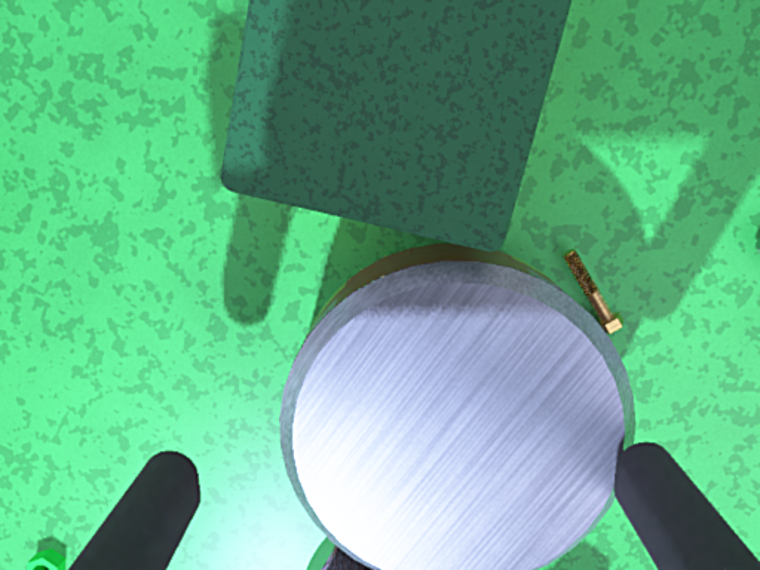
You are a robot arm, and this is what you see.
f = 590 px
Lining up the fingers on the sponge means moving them 0.1 inches to the left and 3.2 inches up.
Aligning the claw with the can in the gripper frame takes 0.4 inches to the right and 0.6 inches up.
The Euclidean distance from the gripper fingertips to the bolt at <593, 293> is 2.8 inches.
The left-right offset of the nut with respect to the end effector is 4.4 inches to the left.
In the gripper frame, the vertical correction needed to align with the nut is 2.0 inches down.
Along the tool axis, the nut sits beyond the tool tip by 1.2 inches.
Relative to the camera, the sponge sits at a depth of 4.7 inches.
